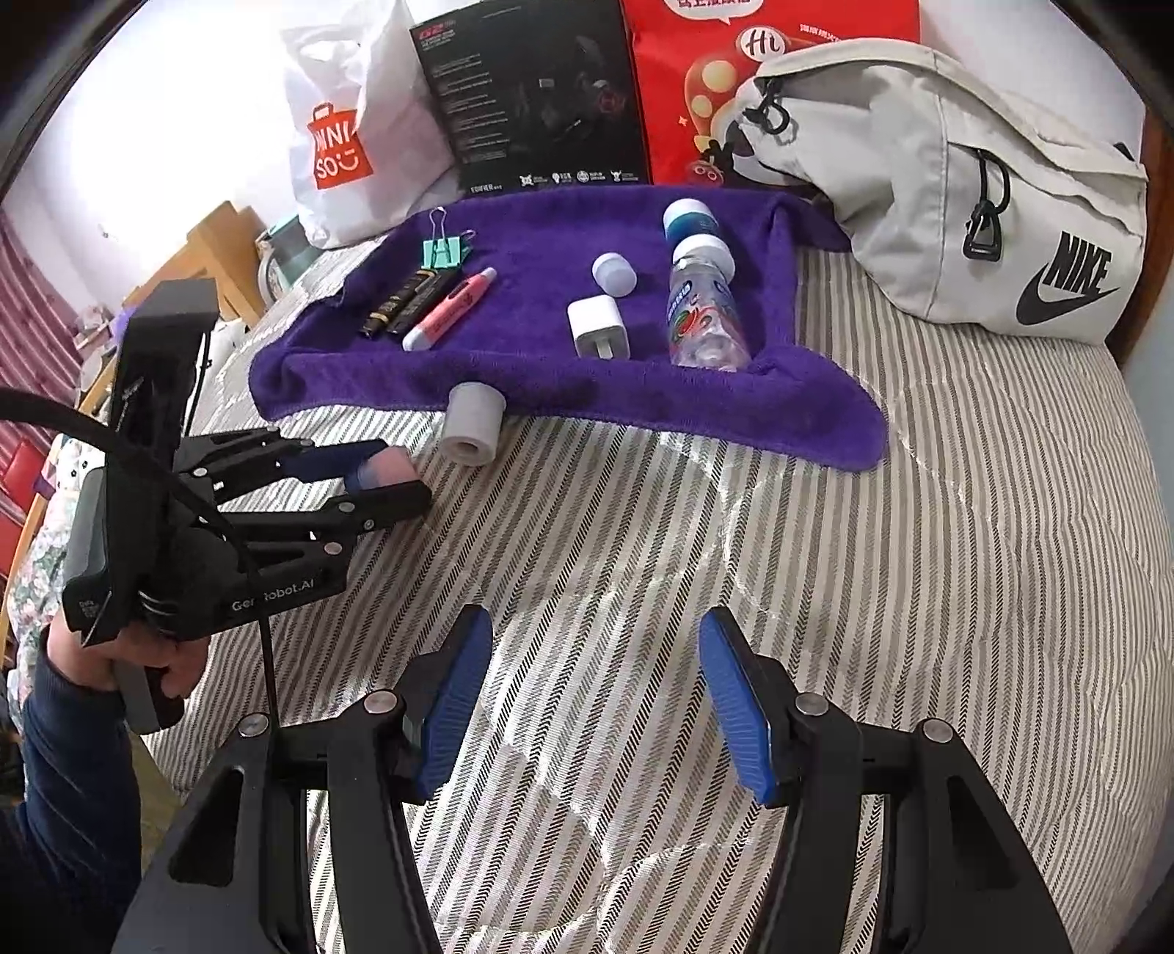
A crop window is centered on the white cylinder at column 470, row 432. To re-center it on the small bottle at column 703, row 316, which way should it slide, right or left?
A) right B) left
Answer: A
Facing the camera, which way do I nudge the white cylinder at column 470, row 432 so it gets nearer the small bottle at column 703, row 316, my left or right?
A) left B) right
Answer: A
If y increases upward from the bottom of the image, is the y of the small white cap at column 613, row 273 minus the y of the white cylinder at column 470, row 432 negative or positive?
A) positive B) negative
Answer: A
